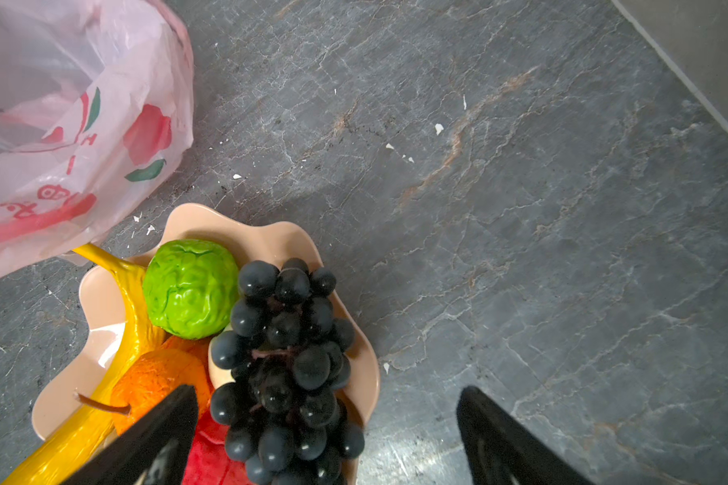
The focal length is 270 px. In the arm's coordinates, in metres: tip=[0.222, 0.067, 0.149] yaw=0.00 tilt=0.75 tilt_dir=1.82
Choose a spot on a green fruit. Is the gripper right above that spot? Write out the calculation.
Green fruit: pixel (190, 283)
Spot straight below the gripper: (347, 369)
Gap right in the picture ≈ -0.102 m
Gap up in the picture ≈ 0.045 m
Picture right, in the arm's axes = (cos(yaw), sin(yaw)) = (cos(0.00), sin(0.00)) = (1.000, 0.000)
Picture up, in the arm's axes = (-sin(yaw), cos(yaw)) = (0.000, 1.000)
Move = gap right × picture right + gap up × picture up = -0.102 × (1.000, 0.000) + 0.045 × (0.000, 1.000) = (-0.102, 0.045) m
Target = tip + move = (0.222, 0.067) + (-0.102, 0.045) = (0.120, 0.112) m
Length of the move = √((-0.102)² + 0.045²) = 0.111 m
Lined up (within 0.02 m)? 0.111 ≥ 0.02, so no
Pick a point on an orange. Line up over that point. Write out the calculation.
Orange: pixel (163, 369)
Spot straight below the gripper: (347, 369)
Gap right in the picture ≈ -0.110 m
Gap up in the picture ≈ -0.003 m
Picture right, in the arm's axes = (cos(yaw), sin(yaw)) = (cos(0.00), sin(0.00)) = (1.000, 0.000)
Picture up, in the arm's axes = (-sin(yaw), cos(yaw)) = (0.000, 1.000)
Move = gap right × picture right + gap up × picture up = -0.110 × (1.000, 0.000) + (-0.003) × (0.000, 1.000) = (-0.110, -0.003) m
Target = tip + move = (0.222, 0.067) + (-0.110, -0.003) = (0.112, 0.064) m
Length of the move = √((-0.110)² + (-0.003)²) = 0.110 m
Lined up already (within 0.02 m)? 0.110 ≥ 0.02, so no
